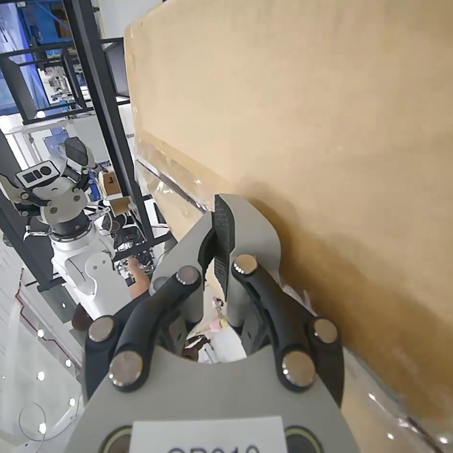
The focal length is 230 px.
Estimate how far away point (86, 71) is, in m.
0.711
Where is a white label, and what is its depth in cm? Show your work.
Pixel: (256, 434)
Endpoints: (131, 434), (284, 434)
Apparent span = 284 - 131 = 153 px
Actual span: about 3.0 cm
Distance = focal length * actual span / apparent span = 230 * 3.0 / 153 = 4.5 cm
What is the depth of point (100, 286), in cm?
46.7
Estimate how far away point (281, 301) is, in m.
0.072
